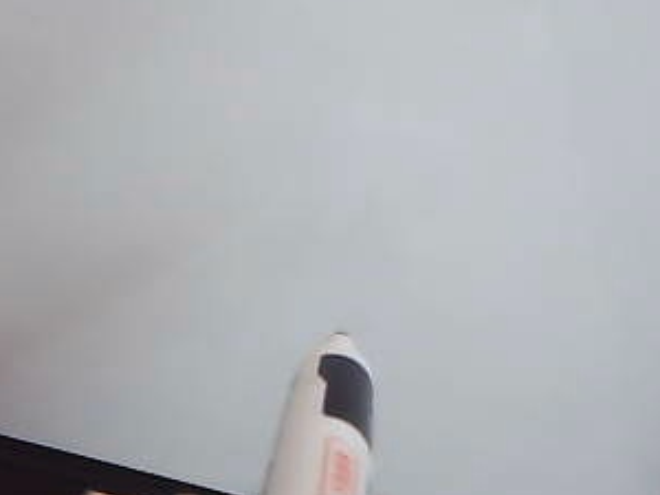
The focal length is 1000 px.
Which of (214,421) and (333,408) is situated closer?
(333,408)

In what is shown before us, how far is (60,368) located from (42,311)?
1.03 inches

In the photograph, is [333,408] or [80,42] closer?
[333,408]

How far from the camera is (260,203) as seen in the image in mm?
337

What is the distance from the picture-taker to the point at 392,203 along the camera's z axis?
1.075ft

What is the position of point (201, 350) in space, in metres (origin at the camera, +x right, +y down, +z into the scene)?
(-0.047, 0.038, 0.375)

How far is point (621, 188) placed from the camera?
0.310 m

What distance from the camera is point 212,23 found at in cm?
30.5

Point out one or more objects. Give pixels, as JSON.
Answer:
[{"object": "pen", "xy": [315, 476]}]

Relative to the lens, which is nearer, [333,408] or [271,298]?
[333,408]

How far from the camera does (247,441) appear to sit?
393 millimetres

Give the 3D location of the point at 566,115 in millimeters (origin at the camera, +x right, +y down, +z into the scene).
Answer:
(72, -40, 300)

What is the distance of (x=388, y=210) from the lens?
0.329m

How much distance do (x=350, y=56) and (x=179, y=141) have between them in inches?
2.62

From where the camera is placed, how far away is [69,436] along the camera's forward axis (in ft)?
1.342

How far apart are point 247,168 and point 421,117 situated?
2.41 inches

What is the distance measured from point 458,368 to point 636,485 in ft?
0.264

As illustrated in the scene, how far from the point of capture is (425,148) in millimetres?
315
